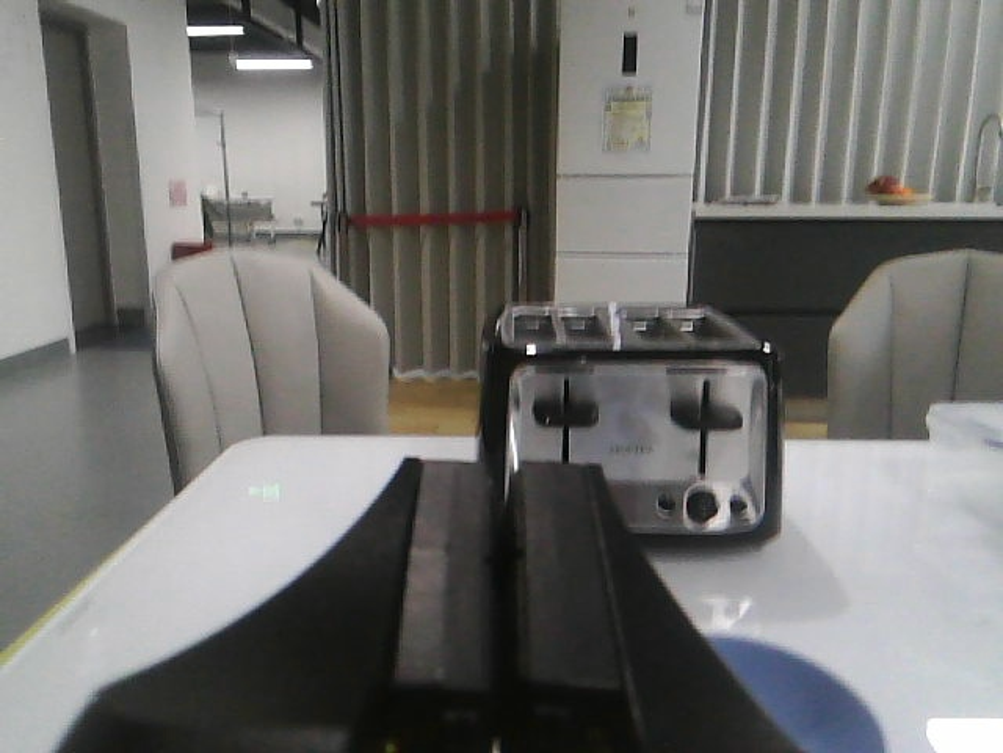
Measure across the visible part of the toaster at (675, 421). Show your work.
Real span ~ 24.9 cm
Edge pixels: (480, 416), (781, 424)
Span in the image = sqrt((781 - 480)**2 + (424 - 416)**2) = 301 px
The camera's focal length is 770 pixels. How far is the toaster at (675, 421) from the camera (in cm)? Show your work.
Distance from the camera = focal length * real span / span in the image = 770 * 24.9 / 301 = 63.7 cm
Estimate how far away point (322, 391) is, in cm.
166.2
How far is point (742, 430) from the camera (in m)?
0.636
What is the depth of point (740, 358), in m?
0.631
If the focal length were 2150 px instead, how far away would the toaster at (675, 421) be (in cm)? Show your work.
Distance from the camera = focal length * real span / span in the image = 2150 * 24.9 / 301 = 177.9 cm
